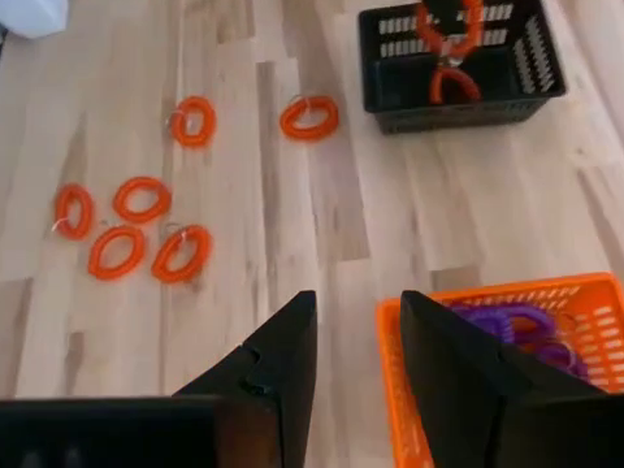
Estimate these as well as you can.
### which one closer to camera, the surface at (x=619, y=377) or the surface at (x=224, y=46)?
surface at (x=619, y=377)

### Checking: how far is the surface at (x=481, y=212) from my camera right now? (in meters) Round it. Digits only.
0.35

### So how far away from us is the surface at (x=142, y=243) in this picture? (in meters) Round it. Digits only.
0.39

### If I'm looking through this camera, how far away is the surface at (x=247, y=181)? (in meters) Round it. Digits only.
0.40

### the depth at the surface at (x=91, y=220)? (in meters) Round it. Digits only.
0.41

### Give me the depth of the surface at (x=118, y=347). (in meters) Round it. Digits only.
0.36

